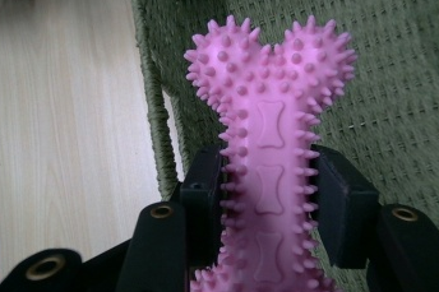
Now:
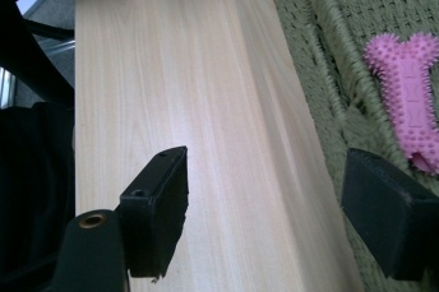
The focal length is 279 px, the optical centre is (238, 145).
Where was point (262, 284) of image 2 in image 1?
out of view
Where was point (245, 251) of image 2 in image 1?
hidden
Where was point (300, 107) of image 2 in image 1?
hidden
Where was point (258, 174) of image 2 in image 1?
hidden
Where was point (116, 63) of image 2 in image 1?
[30, 99]
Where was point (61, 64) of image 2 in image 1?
hidden
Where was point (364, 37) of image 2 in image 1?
hidden
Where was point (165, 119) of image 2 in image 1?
[76, 160]
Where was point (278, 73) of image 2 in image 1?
hidden
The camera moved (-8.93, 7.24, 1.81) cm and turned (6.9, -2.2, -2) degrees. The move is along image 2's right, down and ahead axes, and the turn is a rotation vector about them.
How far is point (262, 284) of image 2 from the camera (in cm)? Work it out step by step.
Match in image 1: out of view, so can't triangulate
Depth by eye ≈ 21.6 cm
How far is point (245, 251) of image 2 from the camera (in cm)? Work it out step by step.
Match in image 1: hidden, so can't triangulate
Depth by eye ≈ 22.6 cm
